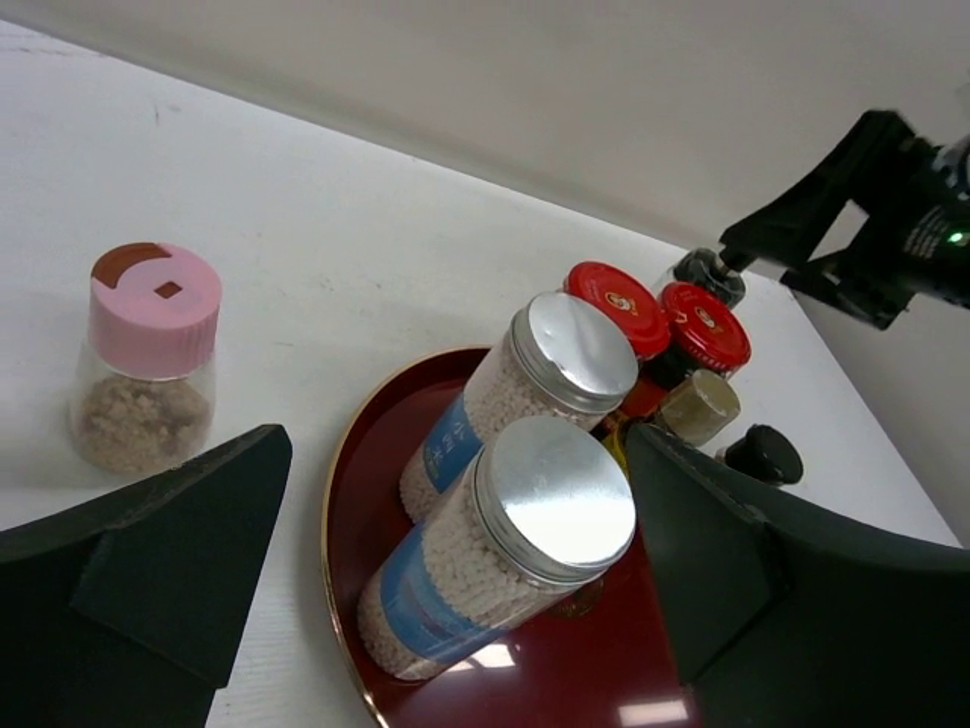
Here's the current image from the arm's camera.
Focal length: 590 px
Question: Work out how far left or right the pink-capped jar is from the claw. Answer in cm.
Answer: Close to 13.3 cm left.

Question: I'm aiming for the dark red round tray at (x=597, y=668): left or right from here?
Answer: The answer is right.

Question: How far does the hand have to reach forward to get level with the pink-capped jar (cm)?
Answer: Estimated 6.5 cm.

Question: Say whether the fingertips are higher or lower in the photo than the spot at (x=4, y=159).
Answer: The fingertips are lower in the photo.

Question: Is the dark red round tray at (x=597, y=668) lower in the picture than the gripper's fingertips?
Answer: Yes.

